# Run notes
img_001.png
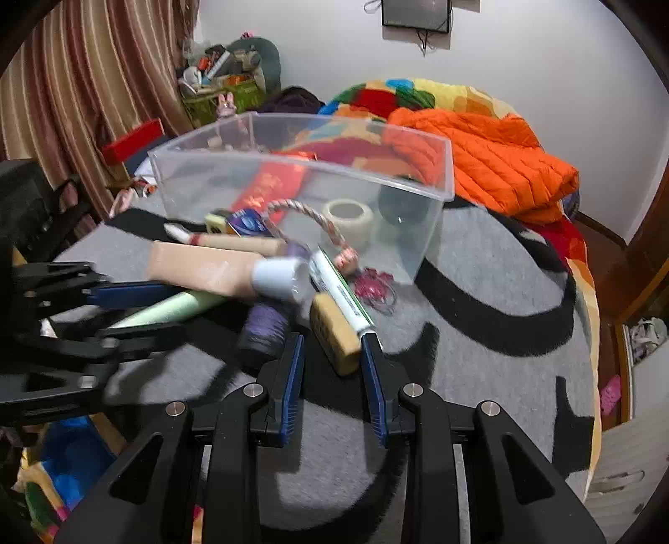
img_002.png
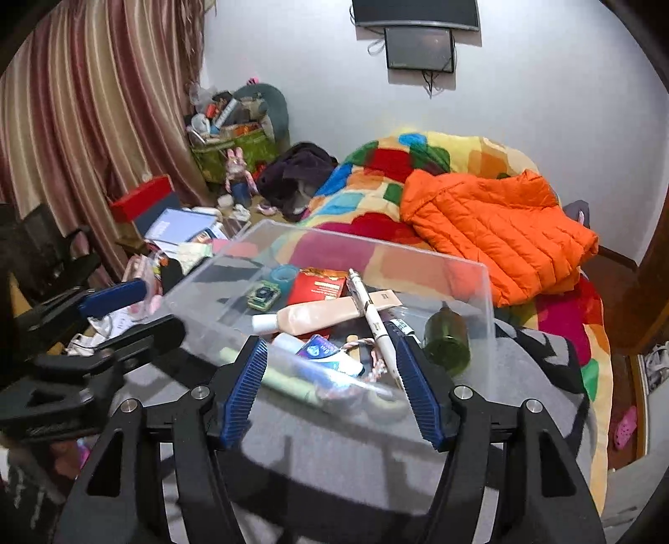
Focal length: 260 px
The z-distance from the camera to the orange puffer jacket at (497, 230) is 41.7 centimeters.
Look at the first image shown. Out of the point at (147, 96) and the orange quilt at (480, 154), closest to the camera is the orange quilt at (480, 154).
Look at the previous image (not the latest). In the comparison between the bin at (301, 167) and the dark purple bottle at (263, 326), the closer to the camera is the dark purple bottle.
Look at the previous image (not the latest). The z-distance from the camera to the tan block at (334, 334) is 12.1 centimeters.
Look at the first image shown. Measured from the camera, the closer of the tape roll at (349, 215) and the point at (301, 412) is the point at (301, 412).
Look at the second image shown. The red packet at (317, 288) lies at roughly 27.3 centimeters from the camera.
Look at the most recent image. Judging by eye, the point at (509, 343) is 20.8 centimeters from the camera.
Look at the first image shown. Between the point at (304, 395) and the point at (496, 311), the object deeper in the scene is the point at (496, 311).
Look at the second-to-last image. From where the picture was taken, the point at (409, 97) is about 67.2 centimeters away.
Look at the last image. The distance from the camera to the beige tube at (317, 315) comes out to 24.4 centimeters.
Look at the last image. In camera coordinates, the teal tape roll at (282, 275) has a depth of 30.8 centimeters.
